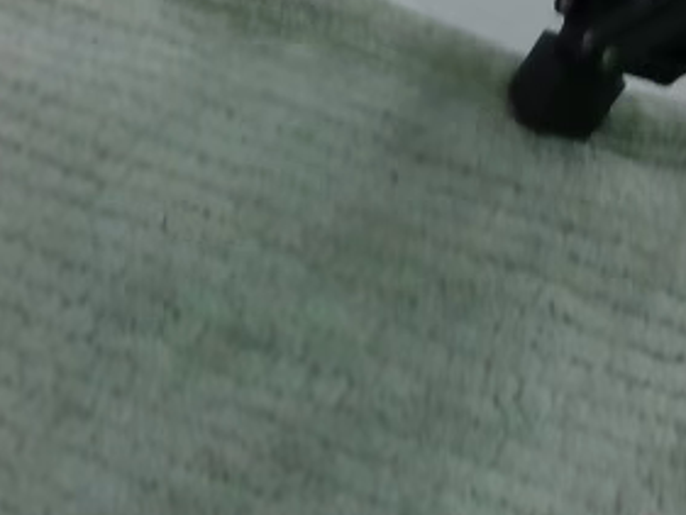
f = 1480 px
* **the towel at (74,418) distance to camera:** 288 millimeters
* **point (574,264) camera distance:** 337 millimeters
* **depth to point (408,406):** 303 millimeters
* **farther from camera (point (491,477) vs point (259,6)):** point (259,6)
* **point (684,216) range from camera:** 354 millimeters
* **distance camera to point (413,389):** 307 millimeters
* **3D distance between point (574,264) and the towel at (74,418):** 119 millimeters
